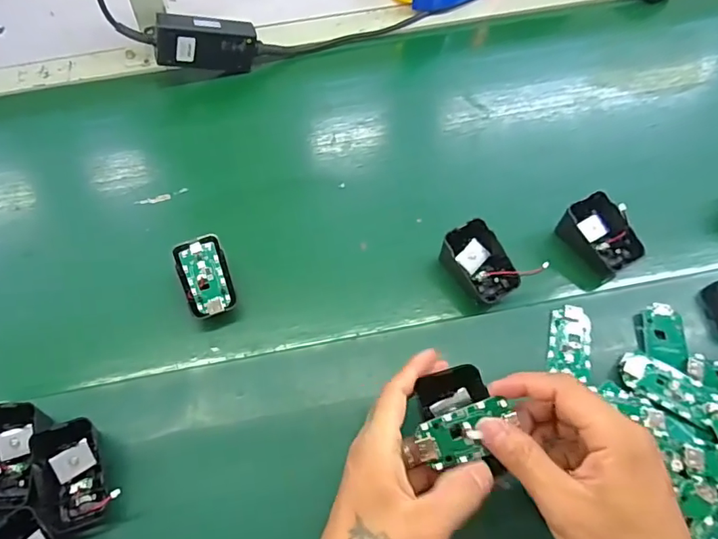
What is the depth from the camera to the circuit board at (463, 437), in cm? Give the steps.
Edge pixels: (407, 466), (512, 405)
Actual size across the line of sight ≈ 7.6 cm
Apparent size = √((512 - 407)² + (466 - 405)²) = 121 px
Focal length ≈ 490 px
Depth = focal length · actual size / apparent size = 490 · 7.6 / 121 = 30.8 cm
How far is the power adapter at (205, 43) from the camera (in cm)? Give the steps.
Edge pixels: (154, 37), (257, 49)
Actual size across the line of sight ≈ 12.2 cm
Apparent size = √((257 - 154)² + (49 - 37)²) = 104 px
Depth = focal length · actual size / apparent size = 490 · 12.2 / 104 = 57.5 cm
